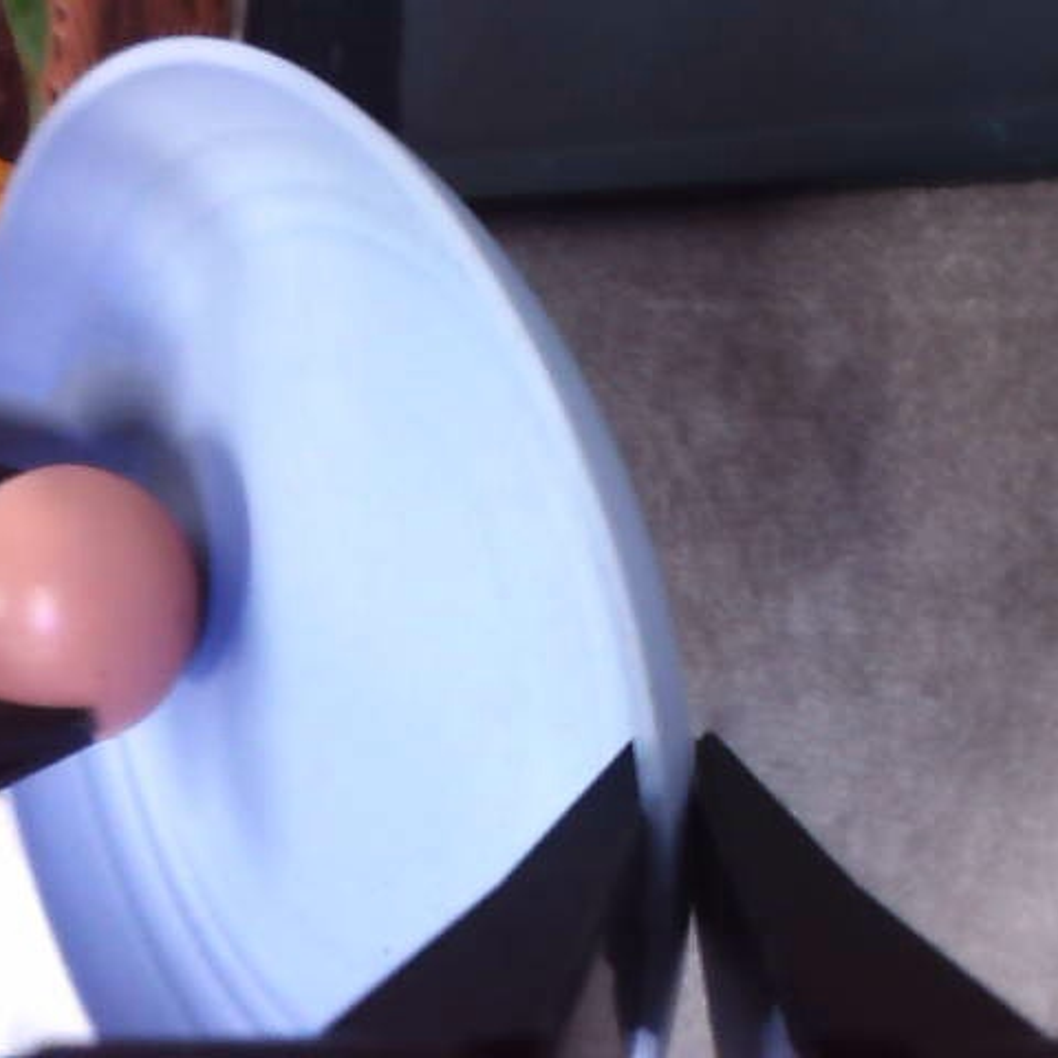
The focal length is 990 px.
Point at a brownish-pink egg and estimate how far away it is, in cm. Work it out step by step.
Location: (71, 571)
Endpoints: (32, 704), (111, 474)
Span in the image = √((111 − 32)² + (704 − 474)²) = 243 px
Physical span ≈ 4.4 cm
Distance = focal length × physical span ÷ span in the image = 990 × 4.4 ÷ 243 = 17.9 cm
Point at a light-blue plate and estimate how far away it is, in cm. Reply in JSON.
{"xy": [243, 307], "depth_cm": 17.3}
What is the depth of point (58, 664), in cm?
17.6
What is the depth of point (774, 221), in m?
0.217
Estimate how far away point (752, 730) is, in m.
0.216
